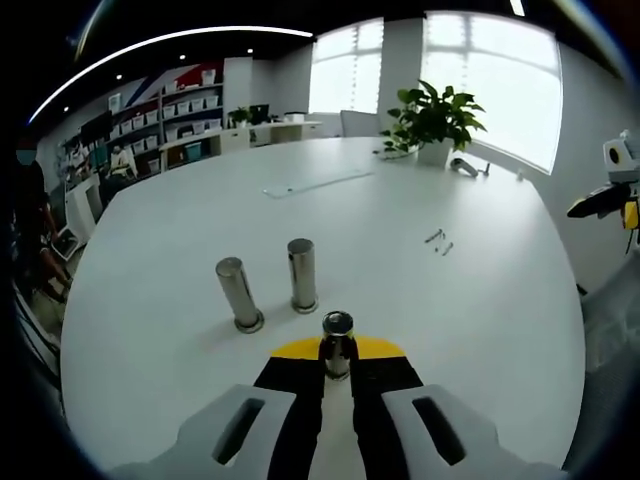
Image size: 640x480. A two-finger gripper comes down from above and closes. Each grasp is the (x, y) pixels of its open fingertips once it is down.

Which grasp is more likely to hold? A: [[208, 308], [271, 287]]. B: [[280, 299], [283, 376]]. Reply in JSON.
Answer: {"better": "A", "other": "misses"}

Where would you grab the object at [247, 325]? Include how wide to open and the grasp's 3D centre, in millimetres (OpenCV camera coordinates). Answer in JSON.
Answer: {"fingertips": [[205, 301], [274, 289]], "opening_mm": 56, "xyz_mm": [-71, 38, 144]}

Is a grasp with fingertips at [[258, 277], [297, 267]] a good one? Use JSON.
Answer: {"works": false, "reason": "finger_hits_object"}

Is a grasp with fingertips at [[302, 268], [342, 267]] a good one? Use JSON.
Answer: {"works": false, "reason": "finger_hits_object"}

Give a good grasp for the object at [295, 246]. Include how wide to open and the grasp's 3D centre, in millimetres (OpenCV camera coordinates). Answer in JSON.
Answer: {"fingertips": [[276, 278], [328, 275]], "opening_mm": 41, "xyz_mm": [-25, 26, 165]}

